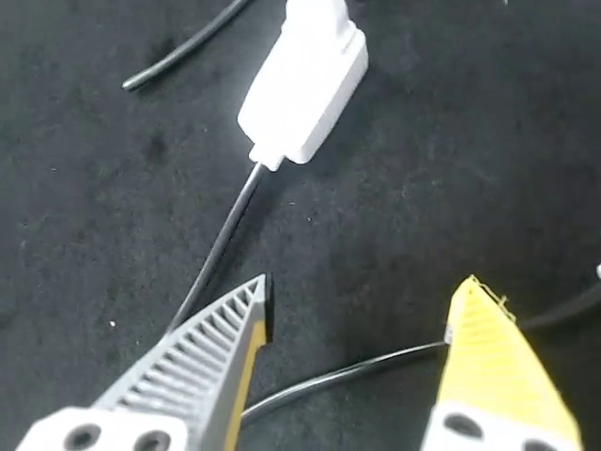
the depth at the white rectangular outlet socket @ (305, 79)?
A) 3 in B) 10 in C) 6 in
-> C
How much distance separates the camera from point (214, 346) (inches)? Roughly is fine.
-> 4 in.
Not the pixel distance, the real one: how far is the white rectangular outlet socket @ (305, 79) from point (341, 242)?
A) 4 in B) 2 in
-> B
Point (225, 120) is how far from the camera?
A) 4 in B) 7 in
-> B
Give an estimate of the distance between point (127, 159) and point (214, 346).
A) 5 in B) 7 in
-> A
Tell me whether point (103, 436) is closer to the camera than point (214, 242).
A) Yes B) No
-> A
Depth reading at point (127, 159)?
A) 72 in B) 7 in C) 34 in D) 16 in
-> B
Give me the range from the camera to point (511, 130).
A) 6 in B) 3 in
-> A
